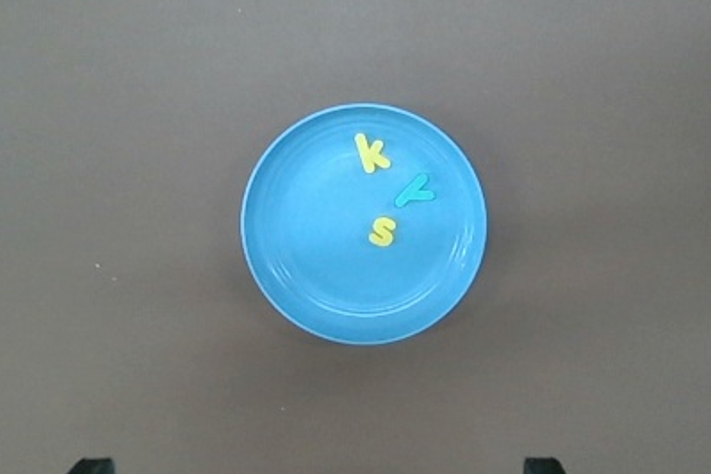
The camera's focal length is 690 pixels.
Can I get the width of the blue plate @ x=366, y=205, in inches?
7.7 inches
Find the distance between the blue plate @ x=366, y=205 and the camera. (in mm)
570 millimeters
